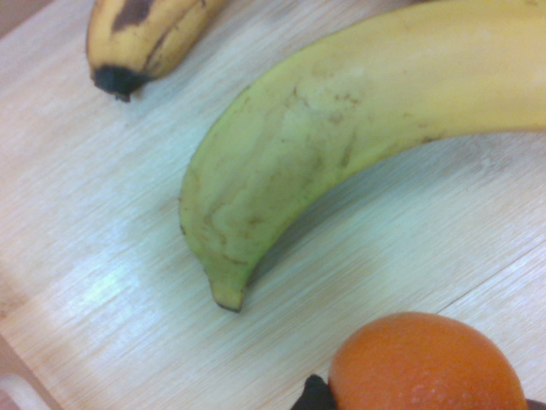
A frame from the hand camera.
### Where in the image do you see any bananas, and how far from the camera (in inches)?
(341, 145), 5 in

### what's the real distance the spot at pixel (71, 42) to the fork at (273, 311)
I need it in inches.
Not in this picture.

